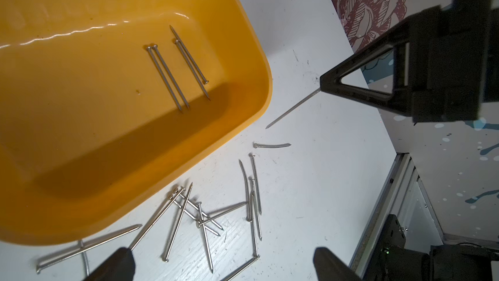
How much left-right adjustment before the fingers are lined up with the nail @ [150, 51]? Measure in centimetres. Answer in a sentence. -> In the left-right direction, the nail @ [150, 51] is displaced from the claw by 8.1 cm left.
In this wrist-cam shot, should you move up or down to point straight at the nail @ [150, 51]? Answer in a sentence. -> The gripper, to aim squarely at the nail @ [150, 51], must move in the image up.
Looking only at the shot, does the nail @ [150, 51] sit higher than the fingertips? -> Yes.
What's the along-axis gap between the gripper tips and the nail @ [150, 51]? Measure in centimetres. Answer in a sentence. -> Along the tool axis, the nail @ [150, 51] sits beyond the tool tip by 17.0 cm.
